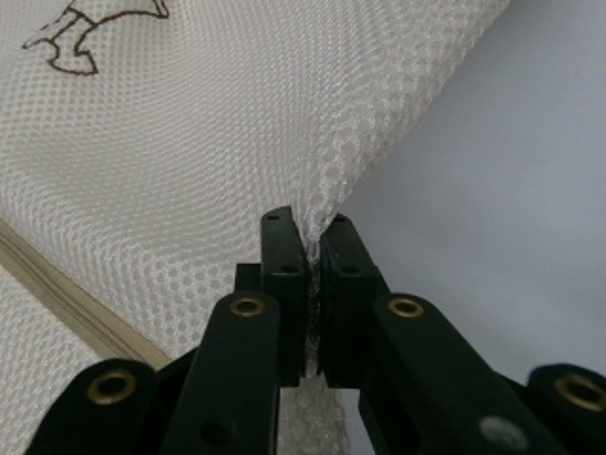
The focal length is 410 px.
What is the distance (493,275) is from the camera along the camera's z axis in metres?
0.155

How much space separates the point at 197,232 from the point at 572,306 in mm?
137

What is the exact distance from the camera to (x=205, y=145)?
18.4 centimetres

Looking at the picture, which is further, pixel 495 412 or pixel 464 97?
pixel 464 97

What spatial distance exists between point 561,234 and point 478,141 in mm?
48

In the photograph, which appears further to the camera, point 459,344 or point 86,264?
point 86,264

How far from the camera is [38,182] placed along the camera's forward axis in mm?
179

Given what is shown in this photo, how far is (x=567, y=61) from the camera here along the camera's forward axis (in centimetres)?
19.2

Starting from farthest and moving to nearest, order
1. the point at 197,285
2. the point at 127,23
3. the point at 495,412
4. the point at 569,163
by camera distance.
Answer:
the point at 127,23 > the point at 569,163 > the point at 197,285 > the point at 495,412

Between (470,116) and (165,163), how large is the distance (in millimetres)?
137

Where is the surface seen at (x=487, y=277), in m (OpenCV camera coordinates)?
(0.066, 0.018, 0.155)

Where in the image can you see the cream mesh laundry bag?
(197,143)

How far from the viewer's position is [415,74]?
0.112 m

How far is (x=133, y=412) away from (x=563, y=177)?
175mm

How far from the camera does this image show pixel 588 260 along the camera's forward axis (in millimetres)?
154

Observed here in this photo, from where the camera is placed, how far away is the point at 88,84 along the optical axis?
0.202 m

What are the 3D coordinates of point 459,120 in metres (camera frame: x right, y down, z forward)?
(0.067, -0.046, 0.185)

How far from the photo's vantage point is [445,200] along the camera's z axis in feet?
0.555
